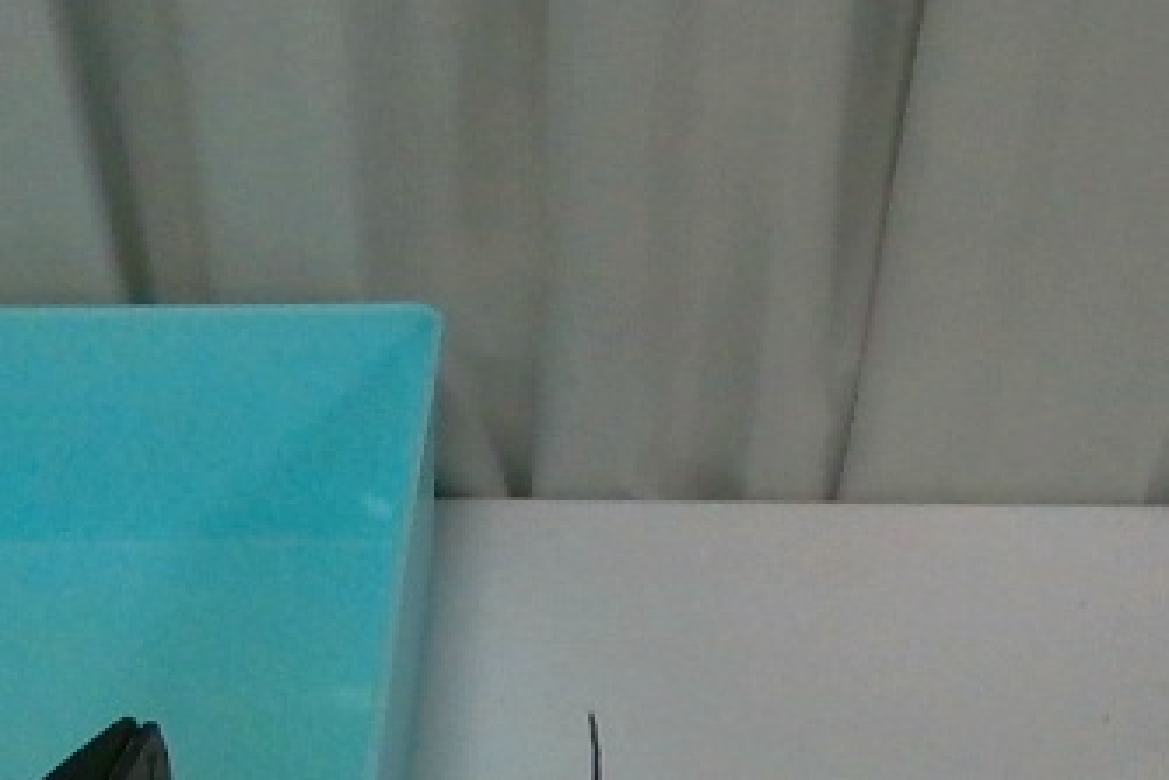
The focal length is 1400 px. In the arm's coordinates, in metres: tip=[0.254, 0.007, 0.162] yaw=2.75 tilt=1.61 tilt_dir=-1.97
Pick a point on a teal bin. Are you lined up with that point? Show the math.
Teal bin: pixel (103, 323)
Spot straight below the gripper: below the image
Offset right in the image ~ -0.178 m
Offset up in the image ~ 0.385 m
Image right, in the arm's axes = (cos(yaw), sin(yaw)) = (cos(2.75), sin(2.75)) = (-0.924, 0.382)
Image up, in the arm's axes = (-sin(yaw), cos(yaw)) = (-0.382, -0.924)
Move = offset right * image right + offset up * image up = -0.178 * (-0.924, 0.382) + 0.385 * (-0.382, -0.924) = (0.017, -0.424) m
Goal = tip + move = (0.254, 0.007) + (0.017, -0.424) = (0.271, -0.417) m
Distance to move = sqrt(0.017**2 + (-0.424)**2) = 0.424 m
Lined up (within 0.02 m)? 0.424 >= 0.02, so no
